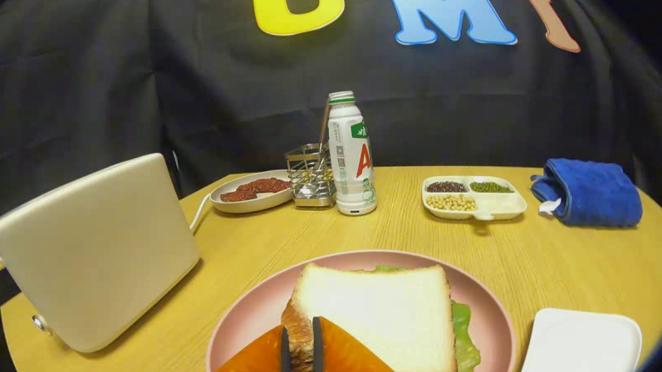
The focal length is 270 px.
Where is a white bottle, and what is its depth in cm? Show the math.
Pixel: (351, 154)
Edges: (329, 156), (370, 150)
Size in the image = sqrt((370 - 329)**2 + (156 - 150)**2) = 41 px
Actual size ~ 5.9 cm
Depth = focal length * actual size / size in the image = 270 * 5.9 / 41 = 38.9 cm
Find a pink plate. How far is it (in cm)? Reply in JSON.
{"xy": [247, 316], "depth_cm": 19.6}
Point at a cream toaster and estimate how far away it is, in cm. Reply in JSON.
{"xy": [97, 250], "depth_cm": 18.1}
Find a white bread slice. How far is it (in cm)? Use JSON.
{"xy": [380, 316], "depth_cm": 13.9}
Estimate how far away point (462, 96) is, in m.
0.510
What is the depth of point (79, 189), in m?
0.164
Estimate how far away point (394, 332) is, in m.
0.127
